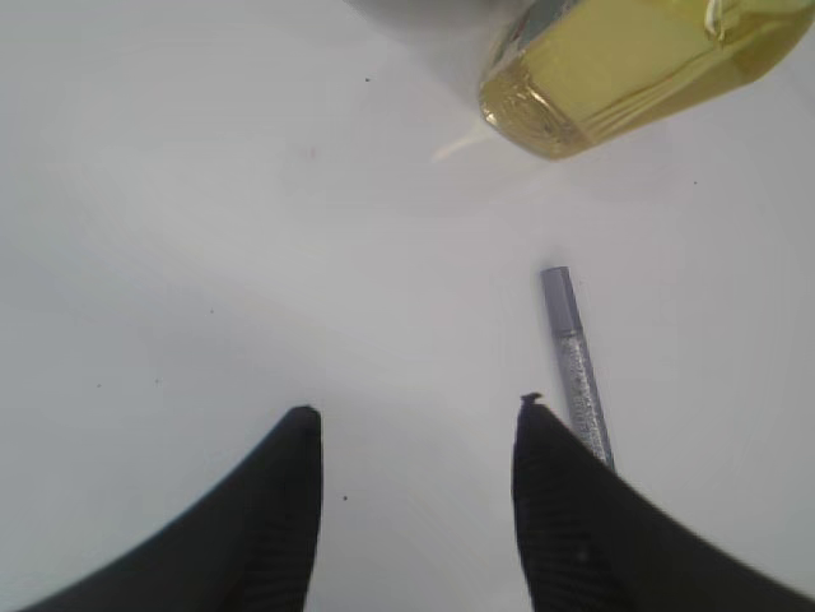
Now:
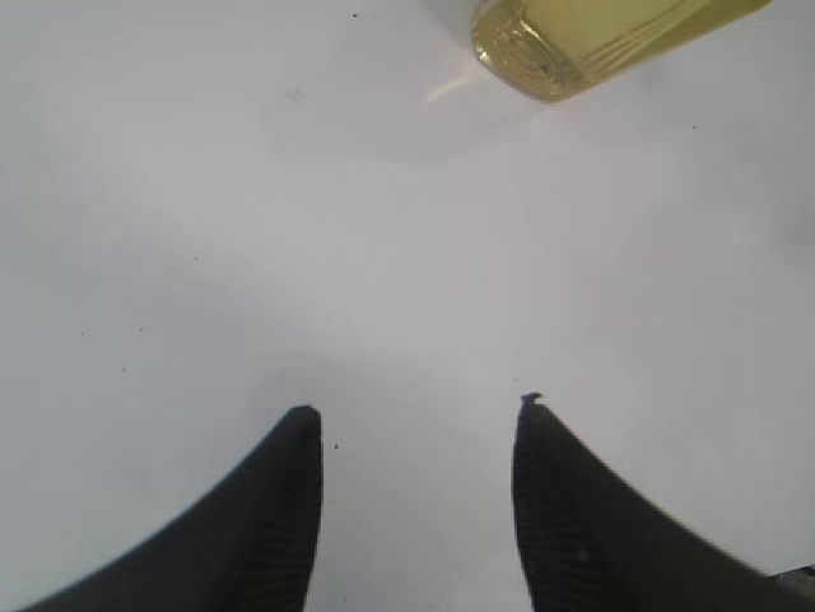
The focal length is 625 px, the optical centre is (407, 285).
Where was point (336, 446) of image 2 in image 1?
[345, 498]
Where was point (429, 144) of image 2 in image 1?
[437, 200]
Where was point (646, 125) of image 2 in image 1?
[647, 182]
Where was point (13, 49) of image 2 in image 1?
[41, 111]
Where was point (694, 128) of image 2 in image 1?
[695, 184]
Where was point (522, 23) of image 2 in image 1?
[528, 89]
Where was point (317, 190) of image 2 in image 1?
[328, 244]
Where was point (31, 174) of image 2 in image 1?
[53, 229]
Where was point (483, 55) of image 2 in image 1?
[489, 116]
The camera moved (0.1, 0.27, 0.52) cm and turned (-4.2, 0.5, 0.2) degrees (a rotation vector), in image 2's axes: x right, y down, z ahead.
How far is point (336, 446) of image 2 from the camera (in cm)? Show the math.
Match in image 1: (345, 498)
Lens distortion: small
Without the rotation = (345, 498) rotated by (4.2, -0.5, -0.2) degrees = (342, 448)
Disparity in x = 342 - 336 = 6 px, too small to triangulate
Estimated depth ~ 26.8 cm
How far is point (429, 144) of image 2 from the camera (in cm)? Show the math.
Match in image 1: (437, 200)
Lens distortion: small
Without the rotation = (437, 200) rotated by (4.2, -0.5, -0.2) degrees = (432, 153)
Disparity in y = 153 - 144 = 9 px, too small to triangulate
Estimated depth ~ 27.6 cm
